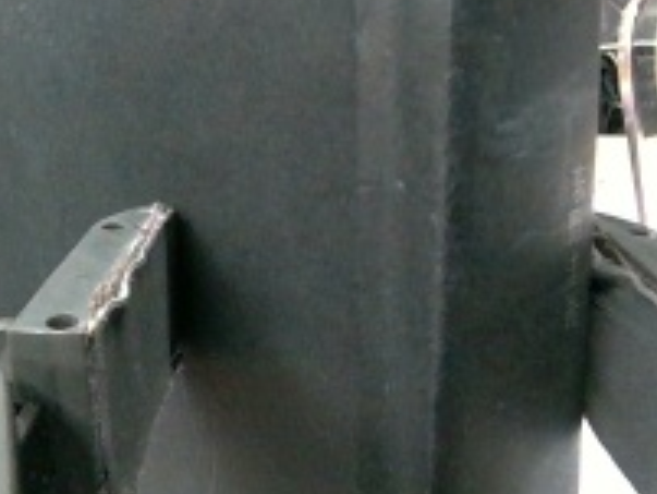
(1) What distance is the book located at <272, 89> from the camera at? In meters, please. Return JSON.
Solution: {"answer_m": 0.076}
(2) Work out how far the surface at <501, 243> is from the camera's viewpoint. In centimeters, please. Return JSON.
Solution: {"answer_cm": 6.8}
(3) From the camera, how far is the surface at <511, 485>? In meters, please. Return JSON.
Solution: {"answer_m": 0.077}
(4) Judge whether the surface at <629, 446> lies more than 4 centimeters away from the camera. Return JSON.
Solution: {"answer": true}
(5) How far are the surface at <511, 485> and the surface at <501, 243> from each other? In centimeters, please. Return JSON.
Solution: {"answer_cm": 2.8}
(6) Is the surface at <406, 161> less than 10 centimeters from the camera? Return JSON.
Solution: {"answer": true}
